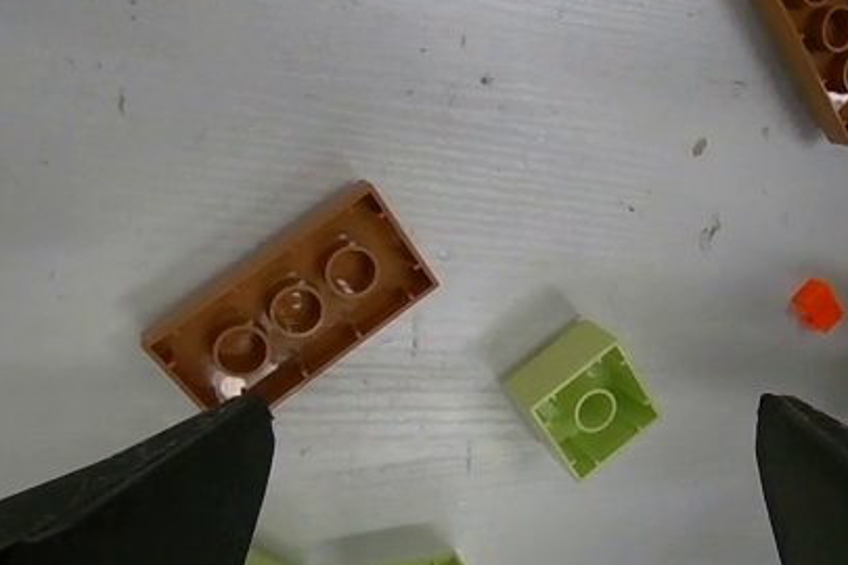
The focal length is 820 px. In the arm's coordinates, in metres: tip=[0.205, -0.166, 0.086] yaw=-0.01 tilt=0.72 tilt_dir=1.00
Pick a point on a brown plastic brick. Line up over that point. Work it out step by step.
Brown plastic brick: at (298, 302)
Going straight down, the gripper lands at: (405, 319)
Error right in the picture ≈ -0.025 m
Error up in the picture ≈ 0.006 m
Picture right, in the arm's axes = (cos(yaw), sin(yaw)) = (cos(-0.01), sin(-0.01)) = (1.000, -0.010)
Picture up, in the arm's axes = (-sin(yaw), cos(yaw)) = (0.010, 1.000)
Move = error right × picture right + error up × picture up = -0.025 × (1.000, -0.010) + 0.006 × (0.010, 1.000) = (-0.025, 0.006) m
New position = tip + move = (0.205, -0.166) + (-0.025, 0.006) = (0.180, -0.160) m
Distance to move = √((-0.025)² + 0.006²) = 0.026 m
Lined up before moving (within 0.02 m)? 0.026 ≥ 0.02, so no
